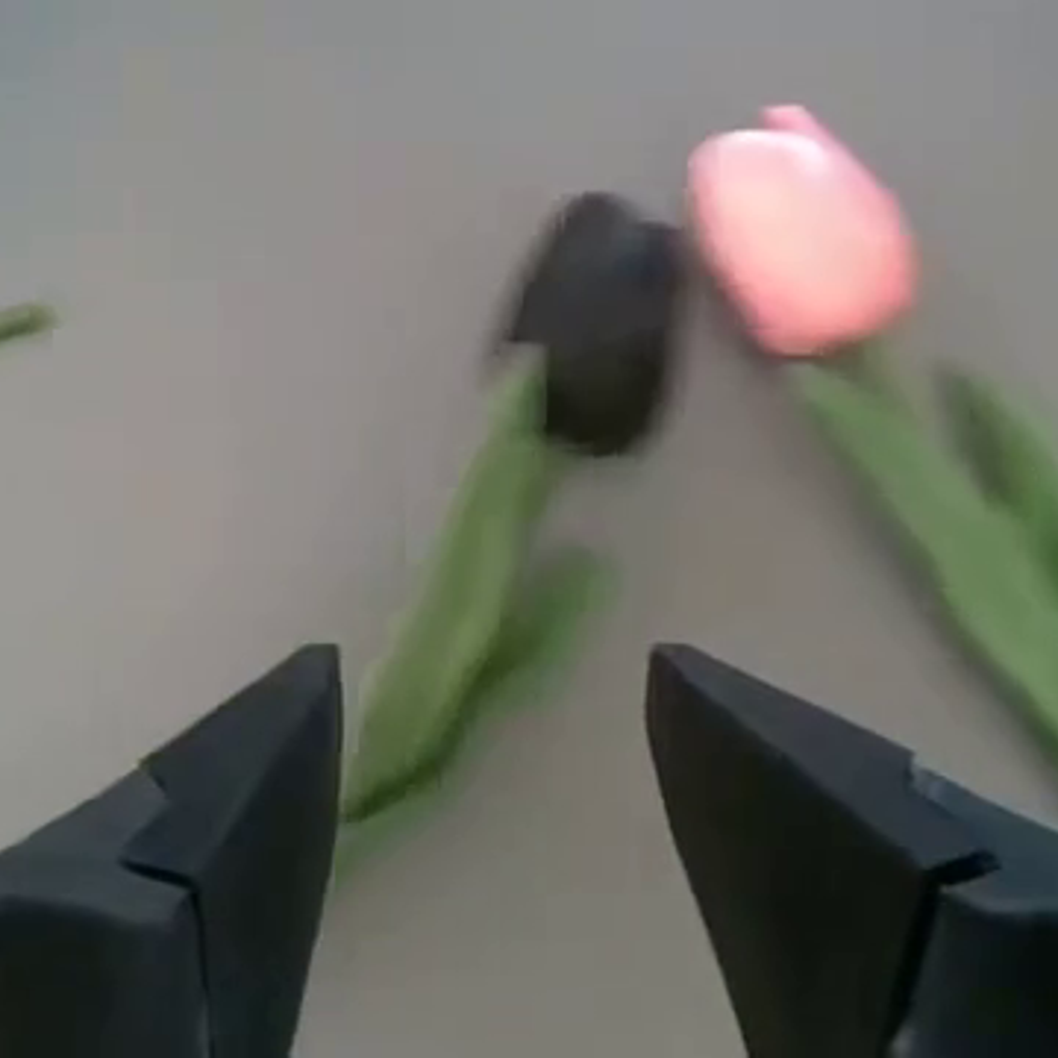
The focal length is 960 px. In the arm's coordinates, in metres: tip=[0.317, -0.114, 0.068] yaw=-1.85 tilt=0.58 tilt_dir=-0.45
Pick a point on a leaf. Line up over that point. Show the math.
Leaf: at (436, 659)
Going straight down, the gripper lands at: (431, 723)
Error right in the image ~ 0.000 m
Error up in the image ~ 0.010 m
Image right, in the arm's axes = (cos(yaw), sin(yaw)) = (cos(-1.85), sin(-1.85)) = (-0.276, -0.961)
Image up, in the arm's axes = (-sin(yaw), cos(yaw)) = (0.961, -0.276)
Move = error right * image right + error up * image up = 0.000 * (-0.276, -0.961) + 0.010 * (0.961, -0.276) = (0.010, -0.003) m
Goal = tip + move = (0.317, -0.114) + (0.010, -0.003) = (0.327, -0.117) m
Length of the move = sqrt(0.010**2 + (-0.003)**2) = 0.010 m
Lined up already (within 0.02 m)? 0.010 < 0.02, so yes
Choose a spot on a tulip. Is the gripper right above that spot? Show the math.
Tulip: at (800, 230)
Going straight down, the gripper lands at: (431, 723)
Error right in the image ~ 0.068 m
Error up in the image ~ 0.091 m
Image right, in the arm's axes = (cos(yaw), sin(yaw)) = (cos(-1.85), sin(-1.85)) = (-0.276, -0.961)
Image up, in the arm's axes = (-sin(yaw), cos(yaw)) = (0.961, -0.276)
Move = error right * image right + error up * image up = 0.068 * (-0.276, -0.961) + 0.091 * (0.961, -0.276) = (0.069, -0.090) m
Goal = tip + move = (0.317, -0.114) + (0.069, -0.090) = (0.386, -0.204) m
Length of the move = sqrt(0.069**2 + (-0.090)**2) = 0.113 m
Lined up (within 0.02 m)? 0.113 >= 0.02, so no
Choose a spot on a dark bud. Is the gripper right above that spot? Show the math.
Dark bud: at (592, 310)
Going straight down, the gripper lands at: (431, 723)
Error right in the image ~ 0.027 m
Error up in the image ~ 0.072 m
Image right, in the arm's axes = (cos(yaw), sin(yaw)) = (cos(-1.85), sin(-1.85)) = (-0.276, -0.961)
Image up, in the arm's axes = (-sin(yaw), cos(yaw)) = (0.961, -0.276)
Move = error right * image right + error up * image up = 0.027 * (-0.276, -0.961) + 0.072 * (0.961, -0.276) = (0.062, -0.046) m
Goal = tip + move = (0.317, -0.114) + (0.062, -0.046) = (0.379, -0.160) m
Length of the move = sqrt(0.062**2 + (-0.046)**2) = 0.077 m
Lined up (within 0.02 m)? 0.077 >= 0.02, so no
